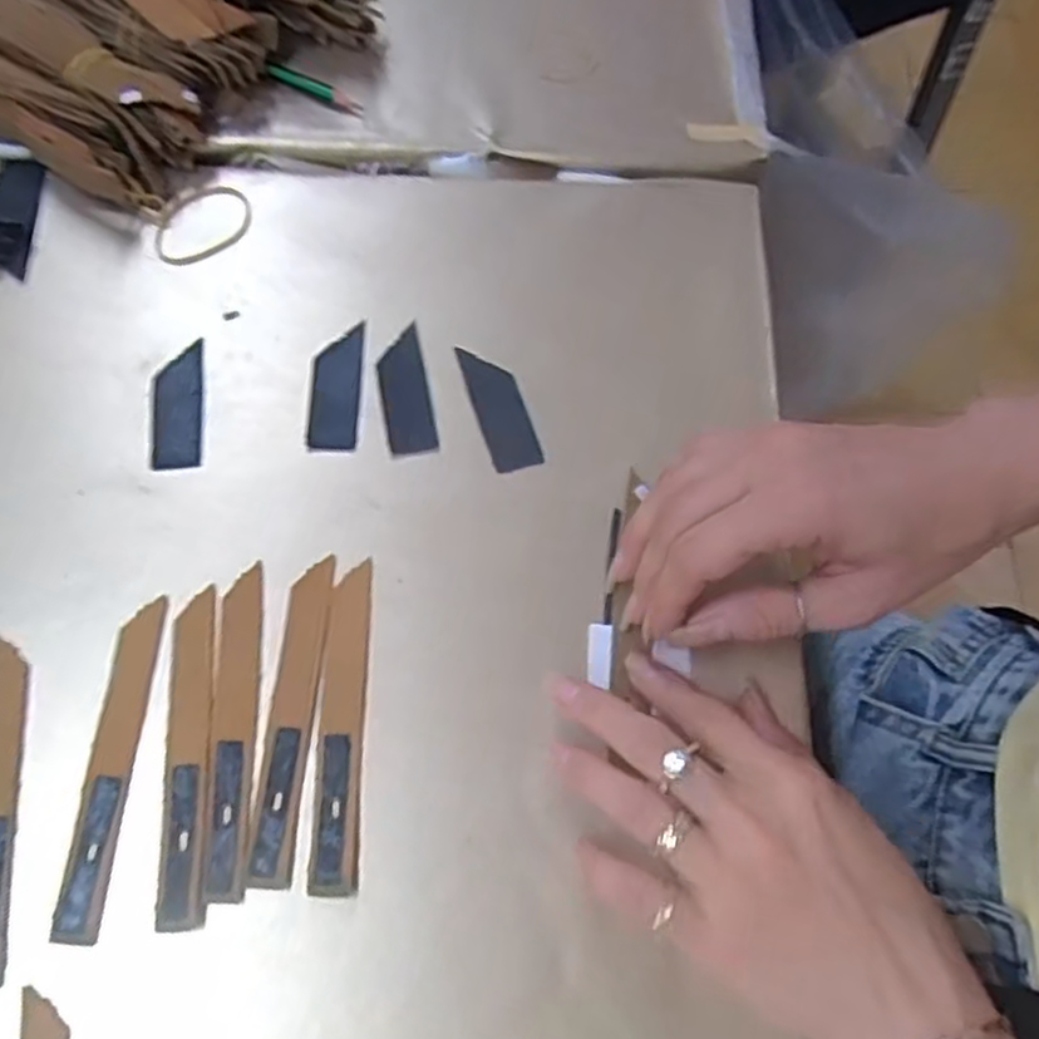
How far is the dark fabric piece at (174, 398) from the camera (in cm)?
40.7
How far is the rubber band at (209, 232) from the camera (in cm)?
44.6
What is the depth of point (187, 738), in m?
0.338
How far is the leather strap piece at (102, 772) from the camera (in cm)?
34.0
